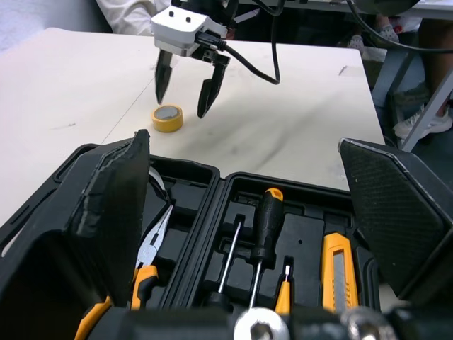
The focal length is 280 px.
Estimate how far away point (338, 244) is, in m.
0.244
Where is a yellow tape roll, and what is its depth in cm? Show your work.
Position in the image: (168, 125)
Endpoints: (151, 119), (182, 119)
Size in the image = 182 - 151 = 31 px
Real size ≈ 4.4 cm
Distance from the camera = focal length × real size / size in the image = 280 × 4.4 / 31 = 39.7 cm
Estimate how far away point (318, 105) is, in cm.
45.8
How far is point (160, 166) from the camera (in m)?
0.311
